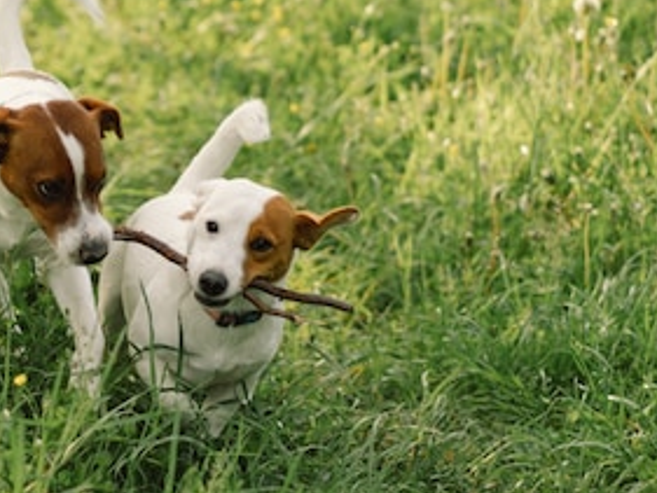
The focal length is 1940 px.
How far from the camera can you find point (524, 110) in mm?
5259

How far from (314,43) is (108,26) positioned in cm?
68

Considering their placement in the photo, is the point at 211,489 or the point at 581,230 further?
the point at 581,230

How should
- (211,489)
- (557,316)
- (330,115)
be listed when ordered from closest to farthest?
(211,489) → (557,316) → (330,115)

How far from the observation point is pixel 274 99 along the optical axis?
18.9ft

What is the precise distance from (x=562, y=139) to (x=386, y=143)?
0.53 meters

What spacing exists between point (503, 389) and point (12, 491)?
1.36m

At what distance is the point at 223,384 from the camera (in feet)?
13.0

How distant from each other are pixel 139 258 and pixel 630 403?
3.56ft

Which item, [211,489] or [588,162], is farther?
[588,162]

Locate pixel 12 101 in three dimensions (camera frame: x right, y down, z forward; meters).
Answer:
(-0.61, -0.28, 3.75)

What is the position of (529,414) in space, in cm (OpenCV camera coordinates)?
(45, 38, 436)

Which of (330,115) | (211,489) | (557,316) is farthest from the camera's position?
(330,115)

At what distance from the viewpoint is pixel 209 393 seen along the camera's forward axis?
3.97m

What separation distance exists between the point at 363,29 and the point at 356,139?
64 cm

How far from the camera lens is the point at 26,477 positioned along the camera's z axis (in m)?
3.57

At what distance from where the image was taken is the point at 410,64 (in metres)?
5.81

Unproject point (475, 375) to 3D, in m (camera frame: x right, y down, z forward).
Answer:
(0.34, 0.29, 4.46)

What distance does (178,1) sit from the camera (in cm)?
630

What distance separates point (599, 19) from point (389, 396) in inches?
68.3

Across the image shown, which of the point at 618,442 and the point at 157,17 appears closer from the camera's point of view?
the point at 618,442

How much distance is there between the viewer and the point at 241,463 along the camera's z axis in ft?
13.0

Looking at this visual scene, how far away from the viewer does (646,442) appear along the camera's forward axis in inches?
161
